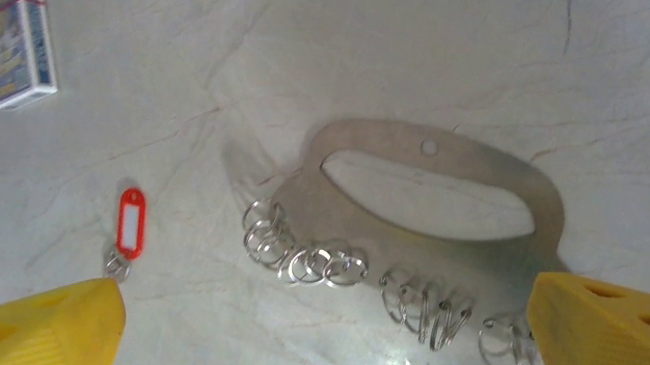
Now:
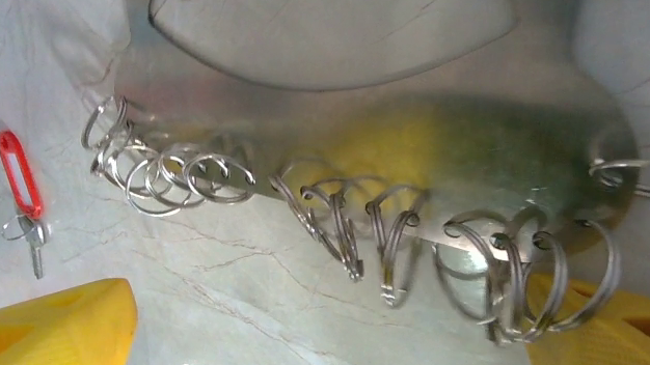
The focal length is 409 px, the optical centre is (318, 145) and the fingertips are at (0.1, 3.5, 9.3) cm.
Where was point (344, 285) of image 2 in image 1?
[405, 351]
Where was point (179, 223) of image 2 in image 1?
[282, 290]
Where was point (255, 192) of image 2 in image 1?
[361, 282]
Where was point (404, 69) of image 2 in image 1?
[474, 238]
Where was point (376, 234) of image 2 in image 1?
[446, 319]
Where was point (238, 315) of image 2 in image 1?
[307, 364]
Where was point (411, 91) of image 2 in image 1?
[477, 249]
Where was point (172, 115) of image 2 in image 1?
[316, 223]
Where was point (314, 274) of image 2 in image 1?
[382, 341]
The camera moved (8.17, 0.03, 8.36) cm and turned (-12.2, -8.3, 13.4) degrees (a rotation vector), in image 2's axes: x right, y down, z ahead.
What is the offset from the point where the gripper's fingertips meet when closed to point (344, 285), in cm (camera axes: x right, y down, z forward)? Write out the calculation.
In image 1: (405, 351)
Lens distortion: small
With the camera's turn undone = (405, 351) rotated by (12.2, 8.3, -13.4) degrees = (495, 228)
Disparity in x = 495 - 344 = 151 px
Pixels from centre = 495 - 318 = 177 px
Depth = (focal length * move right - pixels from centre * move ahead) / disparity = (409 * 8.17 - 177 * 8.36) / 151 = (3341.53 - 1479.72) / 151 = 1861.81 / 151 = 12.3 cm
Right of the camera = (x - centre x) * depth / focal length = (344 - 318) * 12.3 / 409 = 0.8 cm
Down from the camera = (y - centre y) * depth / focal length = (285 - 145) * 12.3 / 409 = 4.2 cm
Offset = (right, down, depth) - fingertips = (0.8, 4.2, 12.3) - (0.1, 3.5, 9.3) = (0.7, 0.7, 3.0) cm
Would the fingertips close on that exact spot? no
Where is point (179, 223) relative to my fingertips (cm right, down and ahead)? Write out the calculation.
In image 1: (282, 290)
Lens distortion: small
With the camera's turn undone = (282, 290) rotated by (12.2, 8.3, -13.4) degrees = (364, 196)
Disparity in x = 364 - 179 = 185 px
Pixels from centre = 364 - 318 = 46 px
Depth = (focal length * move right - pixels from centre * move ahead) / disparity = (409 * 8.17 - 46 * 8.36) / 185 = (3341.53 - 384.56) / 185 = 2956.97 / 185 = 16.0 cm
Right of the camera = (x - centre x) * depth / focal length = (179 - 318) * 16.0 / 409 = -5.4 cm
Down from the camera = (y - centre y) * depth / focal length = (223 - 145) * 16.0 / 409 = 3.1 cm
Offset = (right, down, depth) - fingertips = (-5.4, 3.1, 16.0) - (0.1, 3.5, 9.3) = (-5.5, -0.4, 6.7) cm
Would the fingertips close on that exact spot? no
